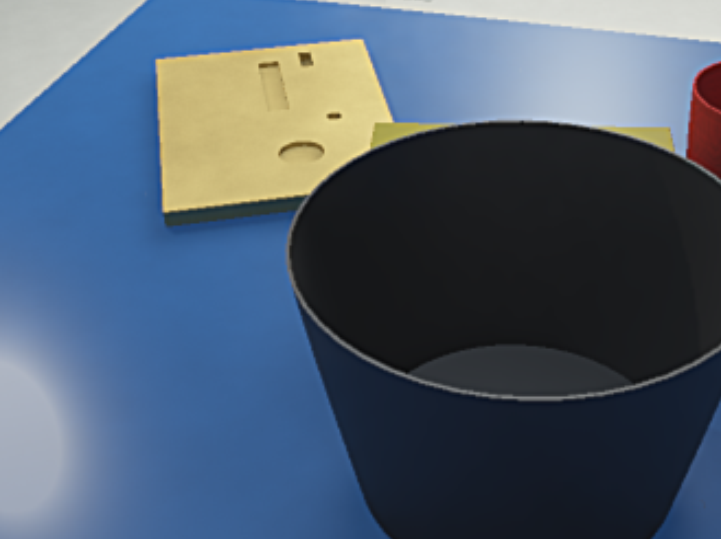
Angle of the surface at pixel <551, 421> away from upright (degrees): 8
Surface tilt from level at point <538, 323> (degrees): 79
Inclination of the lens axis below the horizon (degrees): 36
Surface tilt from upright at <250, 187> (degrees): 90
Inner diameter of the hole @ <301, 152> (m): 0.03
